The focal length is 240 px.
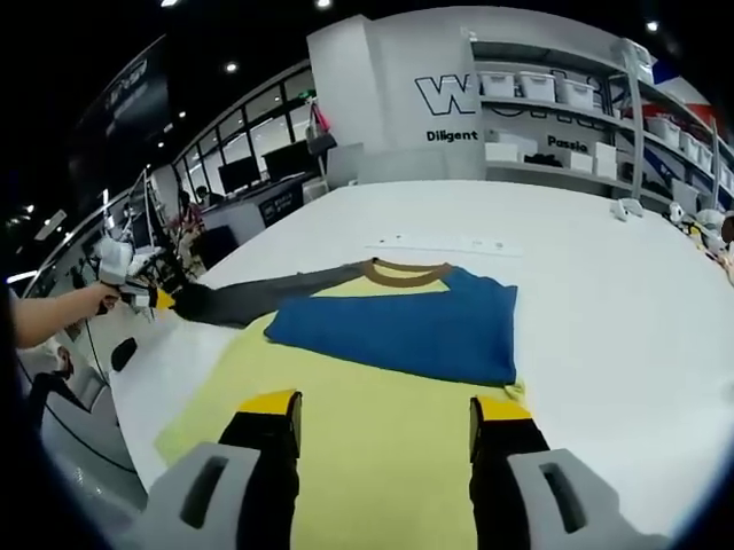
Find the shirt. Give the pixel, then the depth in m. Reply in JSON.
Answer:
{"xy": [379, 378], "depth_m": 0.226}

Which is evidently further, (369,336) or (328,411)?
(369,336)

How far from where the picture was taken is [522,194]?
65.4 cm

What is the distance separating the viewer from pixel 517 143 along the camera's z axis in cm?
155.8

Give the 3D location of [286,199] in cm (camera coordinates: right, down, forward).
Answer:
(-91.4, -85.1, 214.0)

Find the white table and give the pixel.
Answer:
(619, 298)

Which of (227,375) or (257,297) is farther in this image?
(257,297)

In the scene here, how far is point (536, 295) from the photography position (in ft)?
0.914

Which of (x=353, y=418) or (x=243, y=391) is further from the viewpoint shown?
(x=243, y=391)

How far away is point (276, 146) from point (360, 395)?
4151 millimetres

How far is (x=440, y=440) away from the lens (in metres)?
0.163

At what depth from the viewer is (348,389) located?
221 millimetres

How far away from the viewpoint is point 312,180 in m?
2.285

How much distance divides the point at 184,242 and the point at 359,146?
8.505 feet

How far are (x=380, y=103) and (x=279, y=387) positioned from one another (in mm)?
2560

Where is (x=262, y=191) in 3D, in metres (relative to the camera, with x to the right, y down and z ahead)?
(-1.075, -0.869, 1.908)

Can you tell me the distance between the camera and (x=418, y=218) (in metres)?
0.565

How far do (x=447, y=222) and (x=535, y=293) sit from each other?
288 mm

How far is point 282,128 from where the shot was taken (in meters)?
2.988
